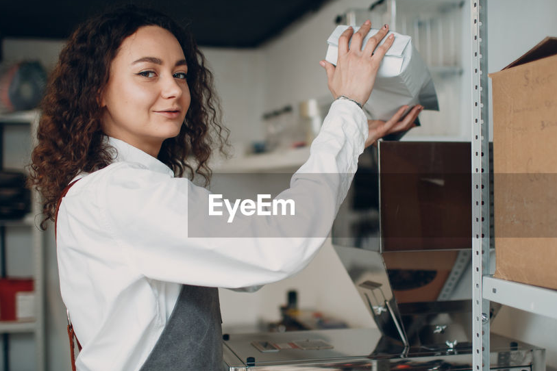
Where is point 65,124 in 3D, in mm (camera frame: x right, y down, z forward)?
(-444, -128, 1396)

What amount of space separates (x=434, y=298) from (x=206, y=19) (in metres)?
2.54

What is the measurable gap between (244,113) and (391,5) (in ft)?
8.43

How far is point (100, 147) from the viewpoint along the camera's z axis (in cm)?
139

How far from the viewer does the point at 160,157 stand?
166cm

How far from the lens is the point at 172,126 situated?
1366mm

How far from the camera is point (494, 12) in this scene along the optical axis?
6.34ft

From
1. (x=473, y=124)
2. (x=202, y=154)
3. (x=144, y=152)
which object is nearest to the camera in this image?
(x=473, y=124)

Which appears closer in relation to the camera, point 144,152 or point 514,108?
point 514,108

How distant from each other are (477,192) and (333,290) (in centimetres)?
213

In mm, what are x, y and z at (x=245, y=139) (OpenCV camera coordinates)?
(-220, -307, 4440)

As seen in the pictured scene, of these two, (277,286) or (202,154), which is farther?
(277,286)

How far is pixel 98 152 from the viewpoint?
1.38 meters

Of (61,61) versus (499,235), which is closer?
(499,235)

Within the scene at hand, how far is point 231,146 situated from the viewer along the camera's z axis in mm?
1789

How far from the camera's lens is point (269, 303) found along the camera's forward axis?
4.28 meters

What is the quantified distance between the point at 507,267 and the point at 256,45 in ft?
11.8

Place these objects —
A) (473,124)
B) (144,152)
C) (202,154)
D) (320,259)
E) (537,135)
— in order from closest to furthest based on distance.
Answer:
(537,135), (473,124), (144,152), (202,154), (320,259)

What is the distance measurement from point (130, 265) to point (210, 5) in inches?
96.2

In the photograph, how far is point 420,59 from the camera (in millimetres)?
1356

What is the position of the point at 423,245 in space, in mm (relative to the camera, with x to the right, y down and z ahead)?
(333, 137, 1473)

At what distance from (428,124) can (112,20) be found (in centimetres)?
111

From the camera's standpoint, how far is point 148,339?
4.05 ft
